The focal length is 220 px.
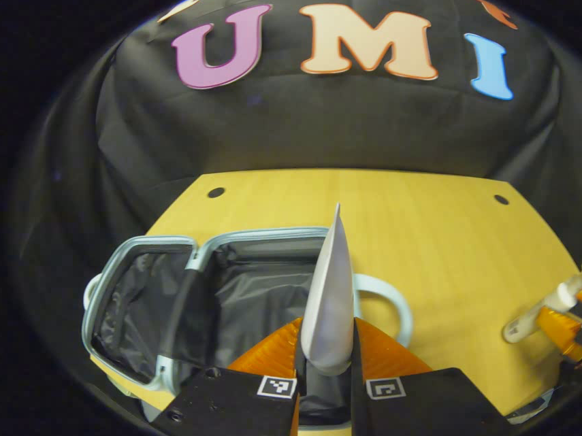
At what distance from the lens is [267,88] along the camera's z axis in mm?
468

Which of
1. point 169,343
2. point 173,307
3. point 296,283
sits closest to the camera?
point 169,343

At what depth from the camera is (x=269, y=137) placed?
0.578 metres

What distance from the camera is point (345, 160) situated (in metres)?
0.595

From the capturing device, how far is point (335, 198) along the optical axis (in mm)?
510

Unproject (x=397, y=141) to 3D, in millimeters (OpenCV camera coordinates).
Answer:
(284, -251, 519)

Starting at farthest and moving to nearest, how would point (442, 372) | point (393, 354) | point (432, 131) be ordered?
1. point (432, 131)
2. point (393, 354)
3. point (442, 372)

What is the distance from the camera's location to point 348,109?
19.03 inches

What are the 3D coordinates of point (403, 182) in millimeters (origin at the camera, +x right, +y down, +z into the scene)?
(305, -117, 534)

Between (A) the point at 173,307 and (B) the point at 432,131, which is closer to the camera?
(A) the point at 173,307

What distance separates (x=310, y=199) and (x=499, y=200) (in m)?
0.557

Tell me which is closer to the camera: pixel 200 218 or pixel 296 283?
pixel 296 283

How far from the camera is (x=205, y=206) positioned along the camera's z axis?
572mm

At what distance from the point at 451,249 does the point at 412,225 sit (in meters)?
0.102

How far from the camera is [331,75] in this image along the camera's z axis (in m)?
0.421

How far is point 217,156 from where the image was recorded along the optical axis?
652mm

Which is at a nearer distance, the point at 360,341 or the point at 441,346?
the point at 360,341

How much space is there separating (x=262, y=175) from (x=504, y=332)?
2.407 ft

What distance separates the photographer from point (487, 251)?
0.298 meters

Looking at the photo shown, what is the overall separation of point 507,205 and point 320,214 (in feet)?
1.806

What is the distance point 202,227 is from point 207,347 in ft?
1.077

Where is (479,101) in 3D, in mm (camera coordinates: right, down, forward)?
(502, -406, 356)

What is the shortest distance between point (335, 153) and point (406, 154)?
206 mm
